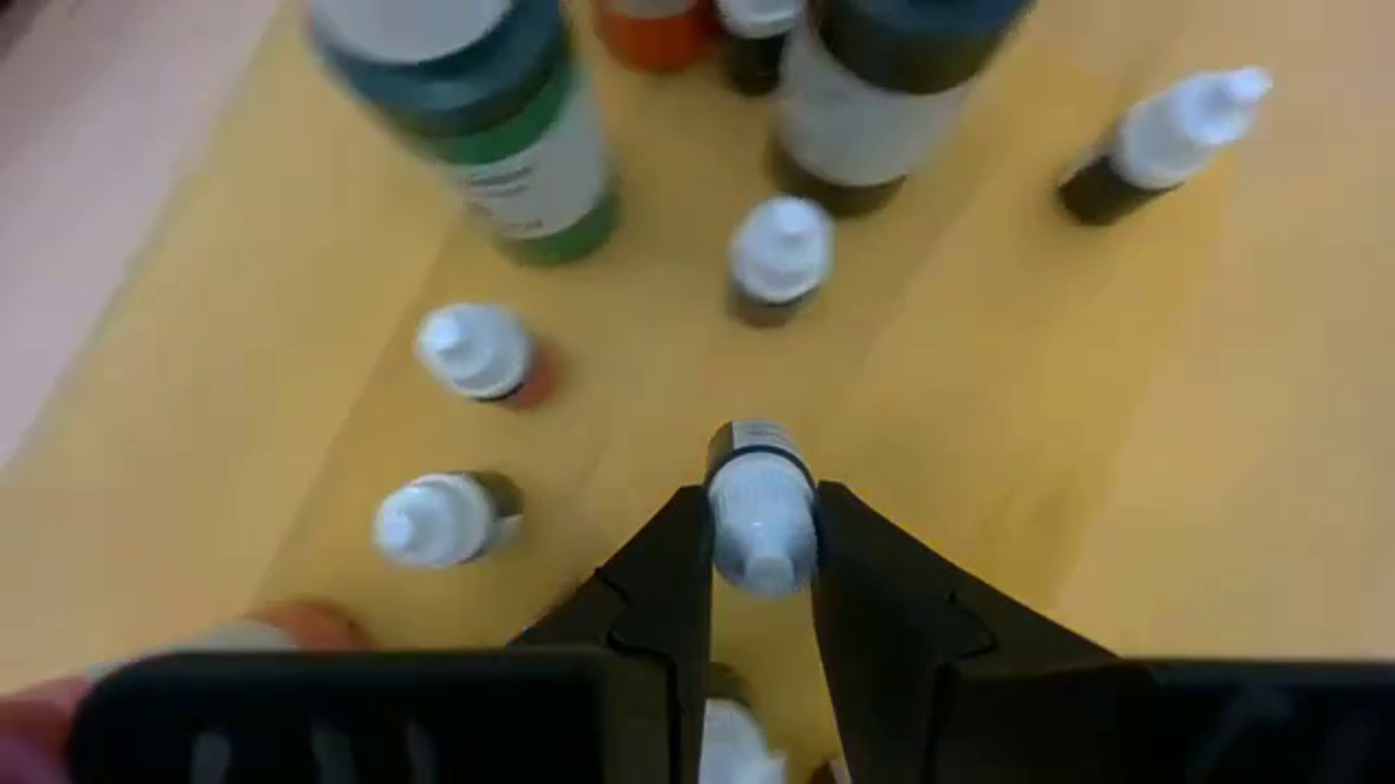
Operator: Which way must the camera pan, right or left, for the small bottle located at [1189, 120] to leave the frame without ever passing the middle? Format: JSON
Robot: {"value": "left"}
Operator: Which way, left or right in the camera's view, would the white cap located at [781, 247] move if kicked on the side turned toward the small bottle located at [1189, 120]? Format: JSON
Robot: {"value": "left"}
